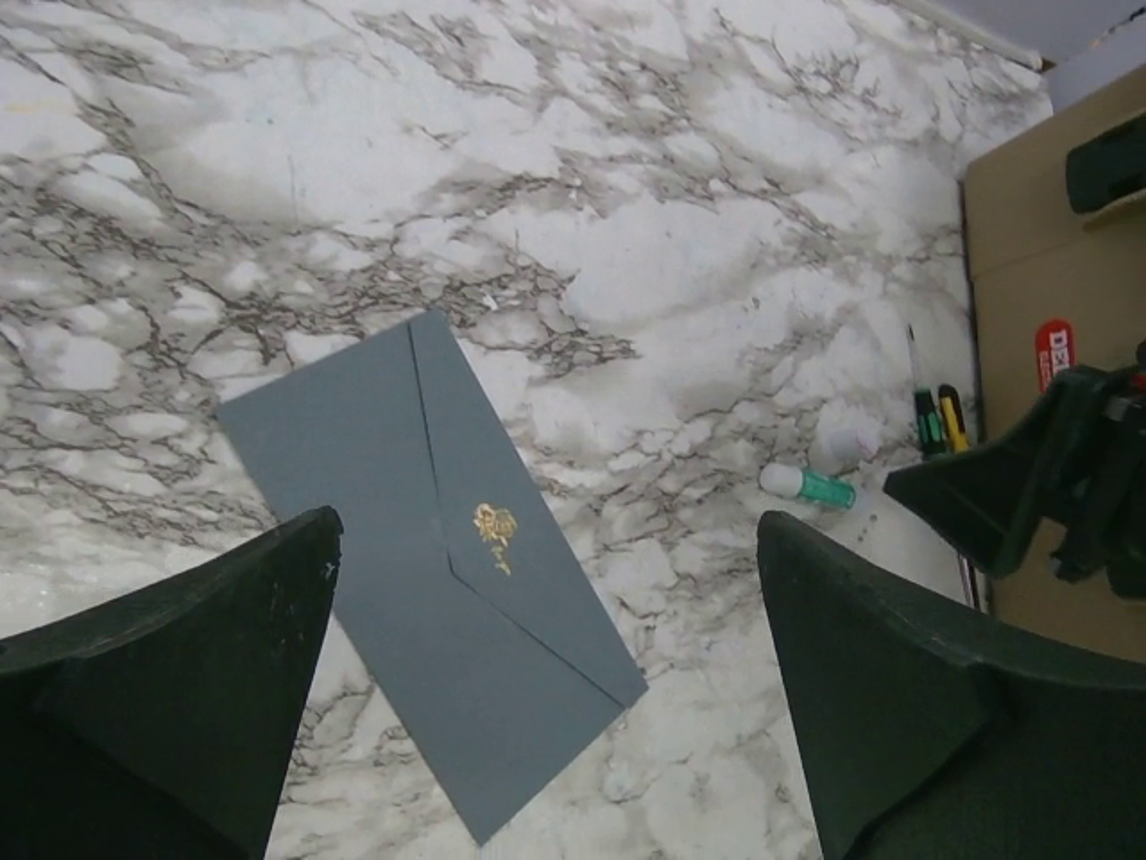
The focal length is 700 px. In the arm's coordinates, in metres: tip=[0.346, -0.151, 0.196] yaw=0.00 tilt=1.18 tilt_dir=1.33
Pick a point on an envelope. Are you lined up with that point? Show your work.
Envelope: pixel (471, 613)
Where the gripper would land if lowered straight down: (354, 568)
Error right in the image ≈ 0.055 m
Error up in the image ≈ -0.018 m
Image right, in the arm's axes = (cos(yaw), sin(yaw)) = (cos(0.00), sin(0.00)) = (1.000, 0.000)
Image up, in the arm's axes = (-sin(yaw), cos(yaw)) = (0.000, 1.000)
Move = error right × image right + error up × image up = 0.055 × (1.000, 0.000) + (-0.018) × (0.000, 1.000) = (0.055, -0.018) m
New position = tip + move = (0.346, -0.151) + (0.055, -0.018) = (0.401, -0.169) m
Distance to move = √(0.055² + (-0.018)²) = 0.058 m
Lined up (within 0.02 m)? 0.058 ≥ 0.02, so no
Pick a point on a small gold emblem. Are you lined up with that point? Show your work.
Small gold emblem: pixel (495, 524)
Where the gripper would land if lowered straight down: (354, 568)
Error right in the image ≈ 0.064 m
Error up in the image ≈ 0.023 m
Image right, in the arm's axes = (cos(yaw), sin(yaw)) = (cos(0.00), sin(0.00)) = (1.000, 0.000)
Image up, in the arm's axes = (-sin(yaw), cos(yaw)) = (0.000, 1.000)
Move = error right × image right + error up × image up = 0.064 × (1.000, 0.000) + 0.023 × (0.000, 1.000) = (0.064, 0.023) m
New position = tip + move = (0.346, -0.151) + (0.064, 0.023) = (0.410, -0.128) m
Distance to move = √(0.064² + 0.023²) = 0.068 m
Lined up (within 0.02 m)? 0.068 ≥ 0.02, so no
